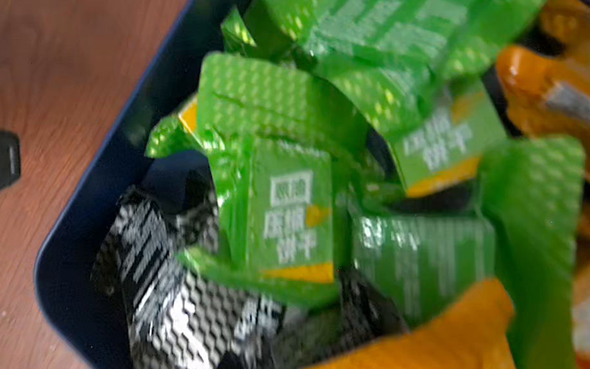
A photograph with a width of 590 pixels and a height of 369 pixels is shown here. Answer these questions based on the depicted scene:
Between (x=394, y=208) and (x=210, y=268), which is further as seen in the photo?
(x=394, y=208)

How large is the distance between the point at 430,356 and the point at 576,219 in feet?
0.167

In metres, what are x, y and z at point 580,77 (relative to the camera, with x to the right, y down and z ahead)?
(0.076, -0.027, 0.150)

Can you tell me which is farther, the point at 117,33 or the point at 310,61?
the point at 117,33

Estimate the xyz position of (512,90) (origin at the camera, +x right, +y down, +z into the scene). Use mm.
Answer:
(61, -25, 152)

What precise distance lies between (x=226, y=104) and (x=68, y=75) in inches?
3.92

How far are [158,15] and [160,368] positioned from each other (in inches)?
5.54

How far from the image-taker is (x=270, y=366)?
14.7cm

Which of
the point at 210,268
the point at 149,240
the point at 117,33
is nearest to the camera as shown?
the point at 210,268

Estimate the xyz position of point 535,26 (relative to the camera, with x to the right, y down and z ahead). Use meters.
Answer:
(0.070, -0.045, 0.161)

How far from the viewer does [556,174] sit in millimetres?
139

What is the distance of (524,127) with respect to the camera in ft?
0.513

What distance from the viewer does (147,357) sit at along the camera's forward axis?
0.462 ft

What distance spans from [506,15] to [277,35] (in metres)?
0.072

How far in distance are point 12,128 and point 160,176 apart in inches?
3.36

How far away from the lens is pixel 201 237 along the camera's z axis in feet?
0.476

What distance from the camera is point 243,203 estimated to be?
0.139 m

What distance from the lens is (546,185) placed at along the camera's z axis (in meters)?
0.139

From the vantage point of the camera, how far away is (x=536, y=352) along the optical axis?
0.452 feet

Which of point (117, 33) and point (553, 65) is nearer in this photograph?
point (553, 65)

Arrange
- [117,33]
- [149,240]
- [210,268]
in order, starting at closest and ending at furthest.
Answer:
[210,268] → [149,240] → [117,33]

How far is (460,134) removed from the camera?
0.506 ft
